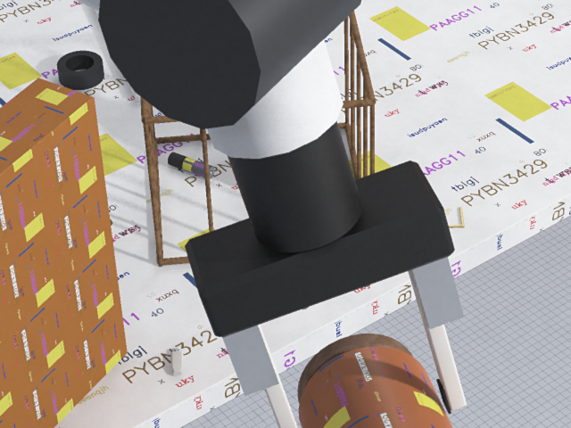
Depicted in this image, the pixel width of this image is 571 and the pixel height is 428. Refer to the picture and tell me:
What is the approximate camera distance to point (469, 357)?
2725 millimetres

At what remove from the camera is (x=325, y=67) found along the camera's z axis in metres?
0.777

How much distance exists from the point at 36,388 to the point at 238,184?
609 mm

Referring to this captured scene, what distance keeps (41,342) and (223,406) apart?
1.322 metres

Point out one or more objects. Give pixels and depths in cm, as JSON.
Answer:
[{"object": "plug", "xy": [177, 361], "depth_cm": 146.5}]

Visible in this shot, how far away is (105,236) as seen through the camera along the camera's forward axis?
138.7 cm

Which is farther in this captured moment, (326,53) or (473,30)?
(473,30)

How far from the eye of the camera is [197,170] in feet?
5.500

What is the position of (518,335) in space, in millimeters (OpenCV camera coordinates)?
(395, 206, 2761)

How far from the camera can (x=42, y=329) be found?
134.8 centimetres

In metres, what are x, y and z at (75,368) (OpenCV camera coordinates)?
(-0.182, 0.134, 1.414)

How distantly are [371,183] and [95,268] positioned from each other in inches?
22.79

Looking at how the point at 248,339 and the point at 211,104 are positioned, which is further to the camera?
the point at 248,339

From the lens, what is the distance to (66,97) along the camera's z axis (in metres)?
1.304

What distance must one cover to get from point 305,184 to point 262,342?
10.8 cm

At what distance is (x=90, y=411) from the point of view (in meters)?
1.430

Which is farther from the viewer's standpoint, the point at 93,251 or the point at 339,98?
the point at 93,251

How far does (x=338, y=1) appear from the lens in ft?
2.498
